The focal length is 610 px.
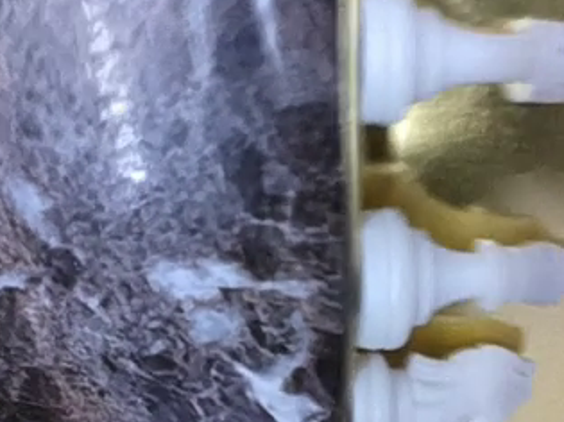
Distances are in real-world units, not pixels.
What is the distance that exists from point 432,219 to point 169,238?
4.2 cm

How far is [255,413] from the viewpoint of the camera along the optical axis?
0.110 metres

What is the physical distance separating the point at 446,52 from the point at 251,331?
0.188 ft

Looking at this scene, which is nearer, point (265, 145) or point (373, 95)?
point (373, 95)

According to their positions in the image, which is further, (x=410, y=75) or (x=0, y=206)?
(x=0, y=206)

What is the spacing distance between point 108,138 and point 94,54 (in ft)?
0.044

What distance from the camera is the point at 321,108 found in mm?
90

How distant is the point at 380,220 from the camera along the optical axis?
79 mm

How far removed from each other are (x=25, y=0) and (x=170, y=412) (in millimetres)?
77

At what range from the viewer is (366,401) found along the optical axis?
85 mm

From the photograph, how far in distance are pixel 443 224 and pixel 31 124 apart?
0.067m

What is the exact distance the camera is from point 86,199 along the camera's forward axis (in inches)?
3.83

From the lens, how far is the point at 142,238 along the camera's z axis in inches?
3.90

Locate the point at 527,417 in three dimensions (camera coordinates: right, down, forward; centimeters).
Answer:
(4.5, 3.8, 10.3)

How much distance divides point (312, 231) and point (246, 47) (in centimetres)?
3.0

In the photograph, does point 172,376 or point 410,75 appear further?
point 172,376

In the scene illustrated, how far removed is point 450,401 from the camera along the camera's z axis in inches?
3.54

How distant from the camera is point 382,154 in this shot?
0.088 m

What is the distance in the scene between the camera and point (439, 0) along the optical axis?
0.262ft

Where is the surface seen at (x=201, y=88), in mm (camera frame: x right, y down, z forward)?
(-12, -18, 90)

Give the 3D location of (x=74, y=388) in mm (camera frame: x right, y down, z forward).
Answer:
(-41, 34, 111)
